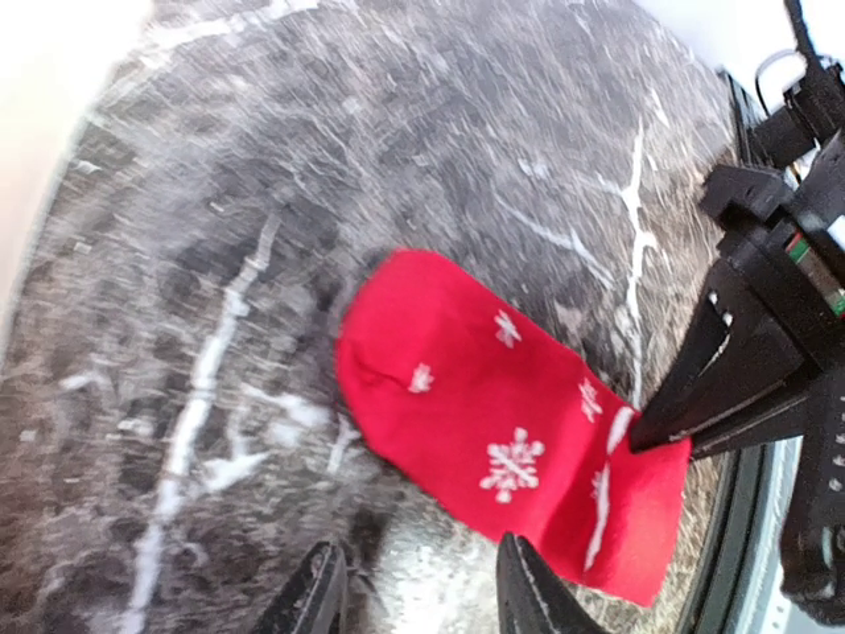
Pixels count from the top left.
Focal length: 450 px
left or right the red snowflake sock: Right
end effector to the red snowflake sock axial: 2.4 in
